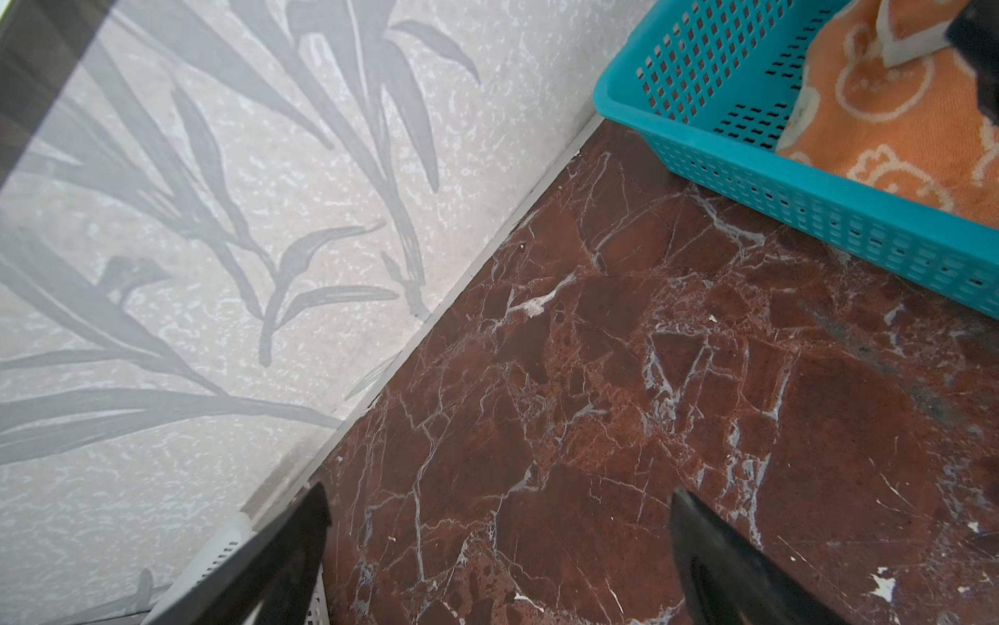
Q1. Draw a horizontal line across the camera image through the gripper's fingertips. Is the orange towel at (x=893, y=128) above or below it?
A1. above

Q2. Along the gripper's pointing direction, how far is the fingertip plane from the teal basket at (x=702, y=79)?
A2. 31.4 cm

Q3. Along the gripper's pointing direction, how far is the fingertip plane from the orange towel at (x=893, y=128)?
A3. 20.4 cm

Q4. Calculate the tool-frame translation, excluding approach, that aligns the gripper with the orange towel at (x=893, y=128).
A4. 27.7 cm to the right, 8.5 cm up

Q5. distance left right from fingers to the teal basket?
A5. 19.3 cm to the right

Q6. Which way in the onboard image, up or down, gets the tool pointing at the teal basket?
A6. up

